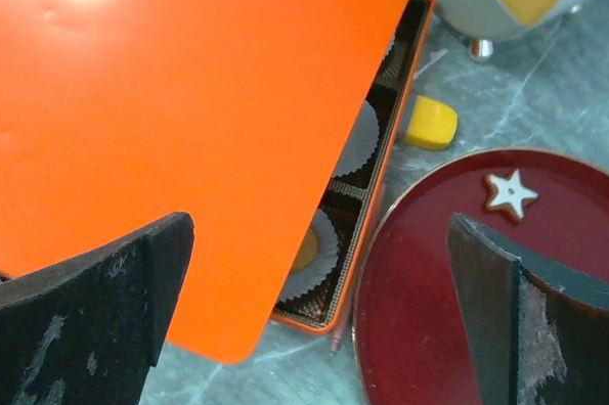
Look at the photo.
**Determine if the end effector, advanced 40 cm along its pointing direction, would still be short of the star. (yes/no)**
No.

**Should the TCP slide left or right to align with the star?**
Right.

**How far off are the gripper fingertips from the dark red plate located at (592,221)?**
About 34.0 cm.

